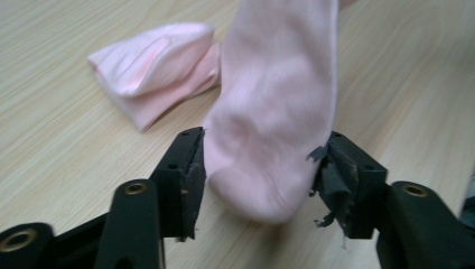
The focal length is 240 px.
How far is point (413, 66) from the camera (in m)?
0.173
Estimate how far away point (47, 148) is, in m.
0.151
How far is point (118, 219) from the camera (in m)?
0.057
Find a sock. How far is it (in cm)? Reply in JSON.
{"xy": [157, 68], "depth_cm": 13.5}
